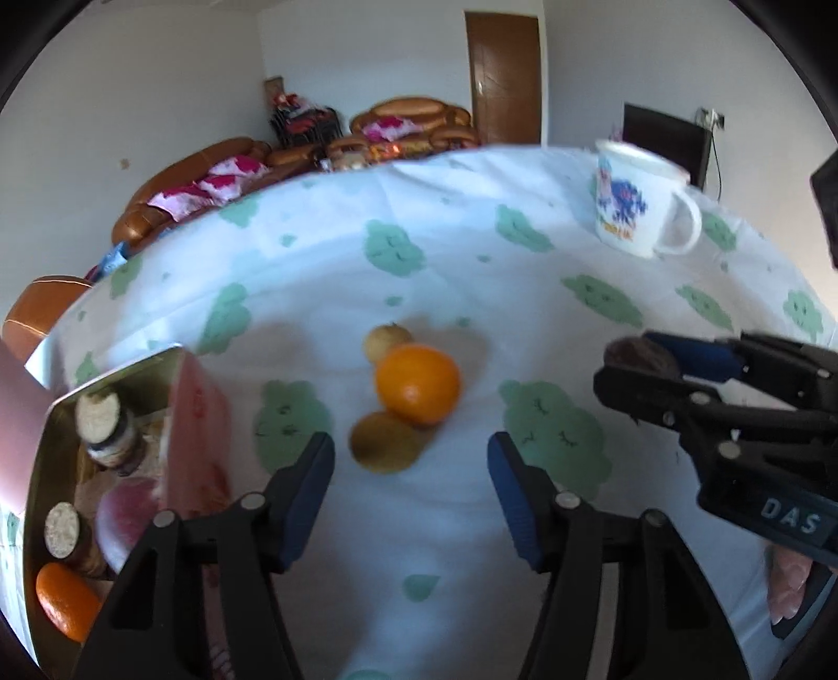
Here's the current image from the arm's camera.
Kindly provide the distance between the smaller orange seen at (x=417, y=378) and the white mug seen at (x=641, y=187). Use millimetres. ~253 millimetres.
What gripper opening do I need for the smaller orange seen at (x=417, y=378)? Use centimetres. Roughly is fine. ~4 centimetres.
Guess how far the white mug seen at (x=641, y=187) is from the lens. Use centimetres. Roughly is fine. ~19 centimetres.
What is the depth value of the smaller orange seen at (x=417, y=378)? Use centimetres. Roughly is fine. ~13 centimetres.
